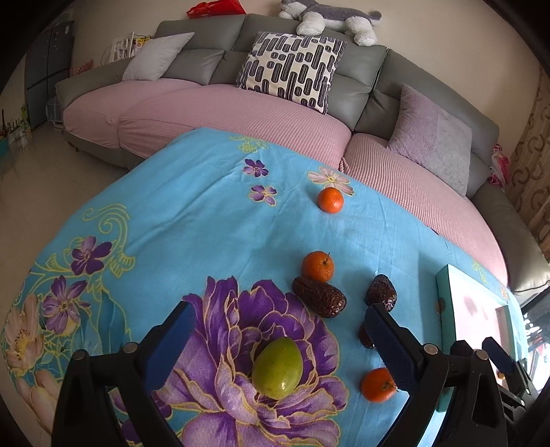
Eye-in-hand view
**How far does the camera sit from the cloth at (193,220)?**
Roughly 8.6 inches

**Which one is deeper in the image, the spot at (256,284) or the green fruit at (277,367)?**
The spot at (256,284)

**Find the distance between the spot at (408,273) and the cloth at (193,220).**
Roughly 11.5 inches

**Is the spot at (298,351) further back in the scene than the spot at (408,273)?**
No

